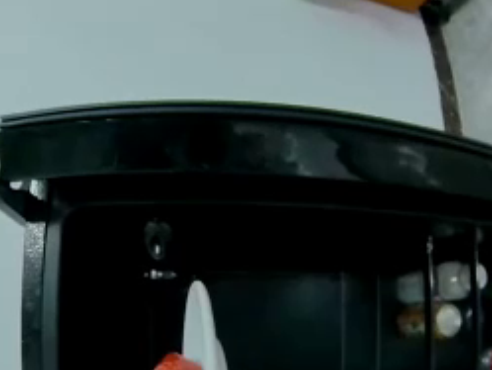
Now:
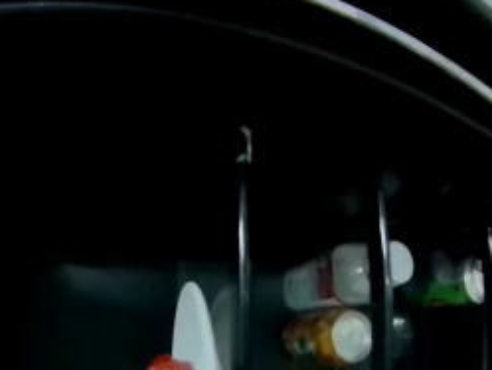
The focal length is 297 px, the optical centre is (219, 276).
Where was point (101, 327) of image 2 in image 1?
[291, 318]
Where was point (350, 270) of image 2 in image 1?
[448, 278]
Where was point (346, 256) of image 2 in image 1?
[446, 269]
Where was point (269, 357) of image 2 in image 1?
[389, 334]
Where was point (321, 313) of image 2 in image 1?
[428, 305]
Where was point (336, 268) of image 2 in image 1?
[440, 277]
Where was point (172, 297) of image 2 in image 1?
[335, 297]
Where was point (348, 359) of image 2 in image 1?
[446, 335]
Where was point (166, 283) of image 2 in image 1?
[331, 288]
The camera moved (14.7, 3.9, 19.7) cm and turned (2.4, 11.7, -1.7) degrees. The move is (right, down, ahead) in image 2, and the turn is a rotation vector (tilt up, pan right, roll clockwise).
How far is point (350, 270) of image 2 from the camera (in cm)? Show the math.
In image 1: (448, 278)
Lens distortion: too large to triangulate
Estimated depth: about 27.7 cm
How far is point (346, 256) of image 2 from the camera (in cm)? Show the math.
In image 1: (446, 269)
Lens distortion: too large to triangulate
Estimated depth: about 28.0 cm
